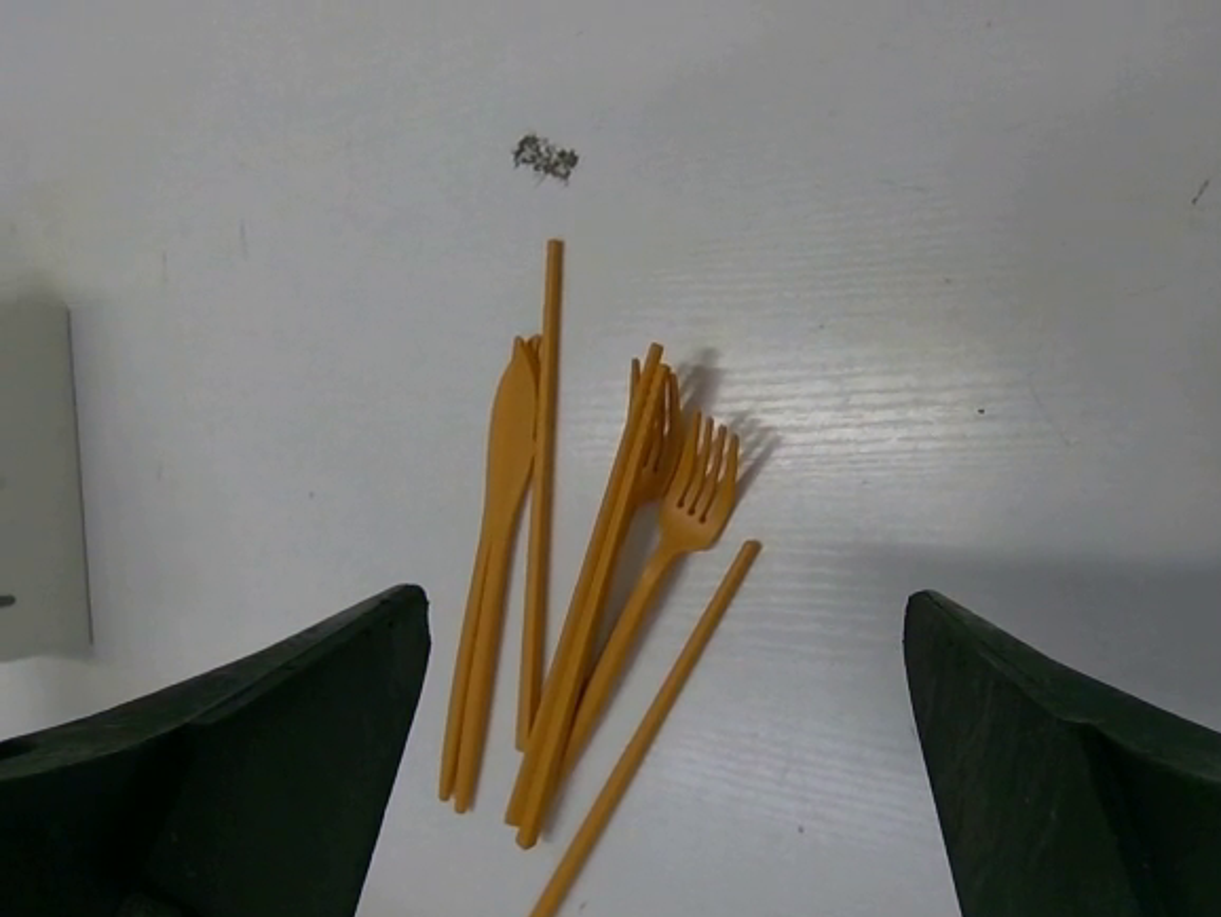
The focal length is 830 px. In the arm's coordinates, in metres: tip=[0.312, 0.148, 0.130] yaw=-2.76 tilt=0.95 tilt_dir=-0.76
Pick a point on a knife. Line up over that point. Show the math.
Knife: at (503, 455)
Spot straight below the gripper: (867, 553)
Error right in the image ≈ -0.138 m
Error up in the image ≈ 0.029 m
Image right, in the arm's axes = (cos(yaw), sin(yaw)) = (cos(-2.76), sin(-2.76)) = (-0.928, -0.372)
Image up, in the arm's axes = (-sin(yaw), cos(yaw)) = (0.372, -0.928)
Move = error right × image right + error up × image up = -0.138 × (-0.928, -0.372) + 0.029 × (0.372, -0.928) = (0.139, 0.024) m
New position = tip + move = (0.312, 0.148) + (0.139, 0.024) = (0.451, 0.172) m
Length of the move = √(0.139² + 0.024²) = 0.141 m
Lined up already (within 0.02 m)? 0.141 ≥ 0.02, so no
